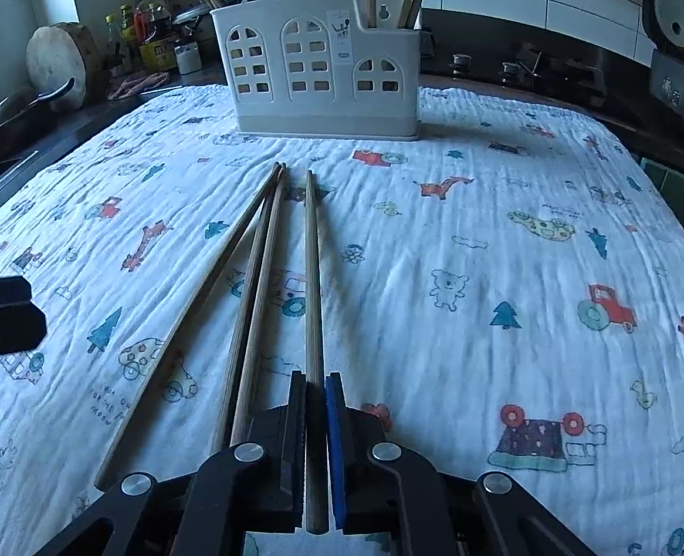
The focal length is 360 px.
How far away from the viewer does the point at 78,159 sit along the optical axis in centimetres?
38.8

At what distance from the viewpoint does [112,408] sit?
0.135m

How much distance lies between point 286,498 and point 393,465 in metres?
0.026

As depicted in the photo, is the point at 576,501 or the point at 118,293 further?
the point at 118,293

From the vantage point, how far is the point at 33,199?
312mm

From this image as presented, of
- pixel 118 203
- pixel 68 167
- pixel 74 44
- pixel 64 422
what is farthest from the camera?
pixel 74 44

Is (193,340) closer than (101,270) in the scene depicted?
Yes

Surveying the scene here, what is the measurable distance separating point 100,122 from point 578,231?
90.0cm

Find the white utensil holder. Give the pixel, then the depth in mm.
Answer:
(324, 70), 287 mm

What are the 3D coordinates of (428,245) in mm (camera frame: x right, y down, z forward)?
(50, -19, 206)

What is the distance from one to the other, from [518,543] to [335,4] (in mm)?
338

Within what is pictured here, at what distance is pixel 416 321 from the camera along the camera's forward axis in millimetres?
168

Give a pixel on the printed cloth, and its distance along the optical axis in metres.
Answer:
[517,246], 0.204 metres

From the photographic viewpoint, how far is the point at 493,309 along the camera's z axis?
17.0 cm

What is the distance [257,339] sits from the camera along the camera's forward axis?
158 millimetres

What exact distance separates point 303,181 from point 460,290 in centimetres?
14.7

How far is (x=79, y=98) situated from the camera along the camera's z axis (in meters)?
0.705

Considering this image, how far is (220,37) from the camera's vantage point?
0.929 feet

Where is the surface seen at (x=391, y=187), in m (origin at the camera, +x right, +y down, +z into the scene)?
(0.036, -0.064, 0.252)
